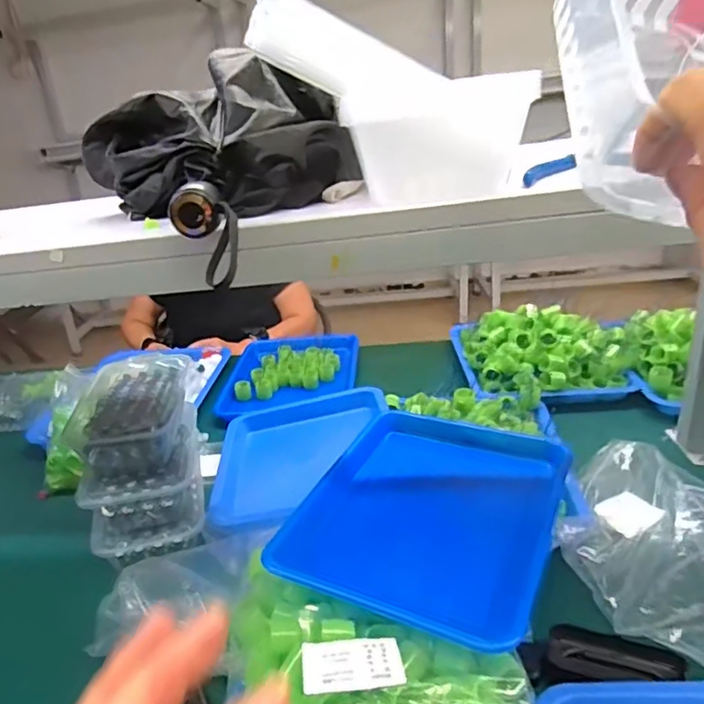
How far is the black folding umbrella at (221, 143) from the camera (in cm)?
51.3
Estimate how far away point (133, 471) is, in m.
0.72
